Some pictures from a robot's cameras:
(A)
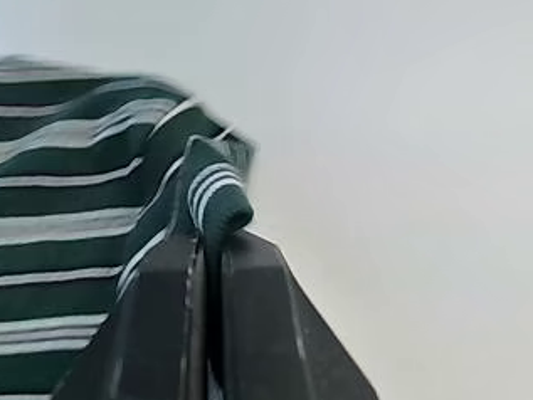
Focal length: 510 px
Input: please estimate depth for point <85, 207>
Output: Approximately 0.156 metres.
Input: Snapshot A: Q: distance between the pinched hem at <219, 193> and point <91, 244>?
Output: About 0.067 metres.
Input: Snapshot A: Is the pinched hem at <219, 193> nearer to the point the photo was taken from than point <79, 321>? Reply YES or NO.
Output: YES.
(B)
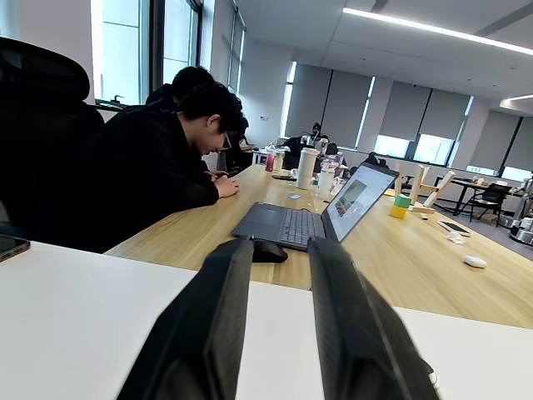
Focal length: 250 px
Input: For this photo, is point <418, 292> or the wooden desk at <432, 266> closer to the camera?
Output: That's point <418, 292>.
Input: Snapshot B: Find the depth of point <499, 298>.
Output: Roughly 0.499 metres from the viewpoint.
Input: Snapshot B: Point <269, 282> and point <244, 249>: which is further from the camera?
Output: Point <269, 282> is further.
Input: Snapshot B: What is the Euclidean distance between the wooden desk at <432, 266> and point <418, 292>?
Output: 0.159 metres
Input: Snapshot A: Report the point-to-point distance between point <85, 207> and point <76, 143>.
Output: Around 0.026 metres.
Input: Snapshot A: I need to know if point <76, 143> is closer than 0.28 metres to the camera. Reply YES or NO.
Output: YES.
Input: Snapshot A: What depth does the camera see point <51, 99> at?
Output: Looks like 0.185 metres.
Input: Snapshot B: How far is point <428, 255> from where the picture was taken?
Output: 0.646 metres.
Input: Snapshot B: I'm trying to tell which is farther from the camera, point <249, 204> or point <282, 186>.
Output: I'd go with point <282, 186>.
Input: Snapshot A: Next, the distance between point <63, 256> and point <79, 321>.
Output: About 0.023 metres apart.
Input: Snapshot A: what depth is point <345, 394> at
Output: Looks like 0.061 metres.
